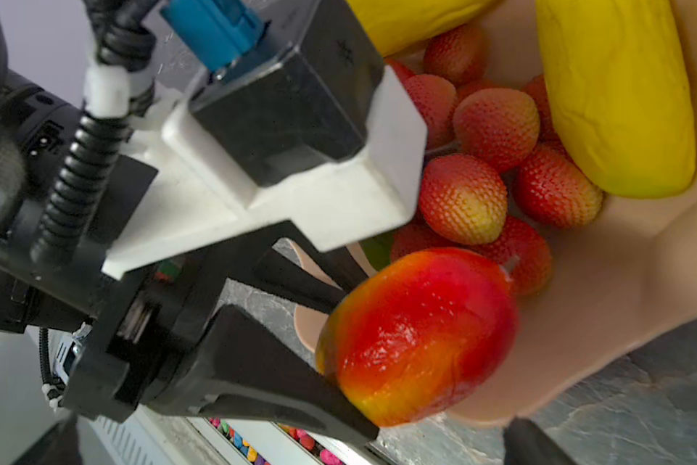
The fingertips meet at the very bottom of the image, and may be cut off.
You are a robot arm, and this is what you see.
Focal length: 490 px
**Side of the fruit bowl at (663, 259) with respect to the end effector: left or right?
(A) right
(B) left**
A

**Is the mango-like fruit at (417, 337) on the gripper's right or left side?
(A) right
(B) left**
A

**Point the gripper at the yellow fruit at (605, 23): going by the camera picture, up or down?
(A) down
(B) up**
B

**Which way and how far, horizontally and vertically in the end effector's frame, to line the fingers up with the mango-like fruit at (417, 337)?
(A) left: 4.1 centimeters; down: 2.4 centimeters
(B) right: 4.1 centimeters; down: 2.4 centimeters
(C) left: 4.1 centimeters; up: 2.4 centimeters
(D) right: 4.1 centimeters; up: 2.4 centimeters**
B

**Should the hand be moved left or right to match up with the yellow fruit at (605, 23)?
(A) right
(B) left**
A

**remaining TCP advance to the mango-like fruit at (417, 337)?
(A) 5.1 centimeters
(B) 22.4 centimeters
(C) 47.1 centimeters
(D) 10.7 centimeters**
A

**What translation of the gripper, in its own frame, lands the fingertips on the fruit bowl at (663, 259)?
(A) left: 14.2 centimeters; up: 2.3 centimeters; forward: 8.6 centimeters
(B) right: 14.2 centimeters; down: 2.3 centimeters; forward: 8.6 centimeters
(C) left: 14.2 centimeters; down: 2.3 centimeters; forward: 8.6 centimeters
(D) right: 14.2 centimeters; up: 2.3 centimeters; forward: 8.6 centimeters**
B

